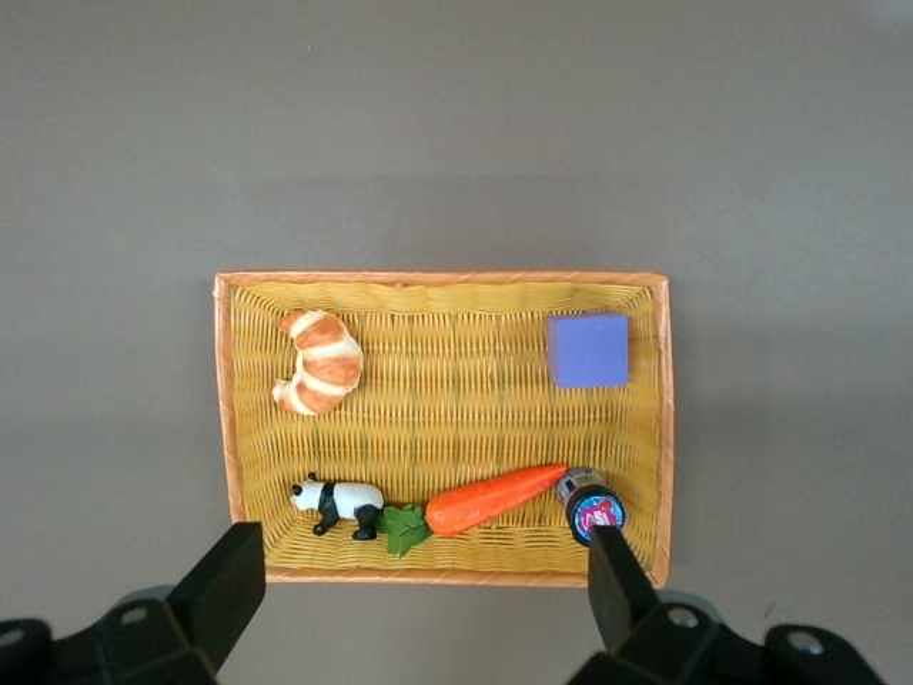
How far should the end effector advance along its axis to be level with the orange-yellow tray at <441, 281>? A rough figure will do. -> 32 cm.
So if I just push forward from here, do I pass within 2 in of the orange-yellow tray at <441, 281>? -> No.
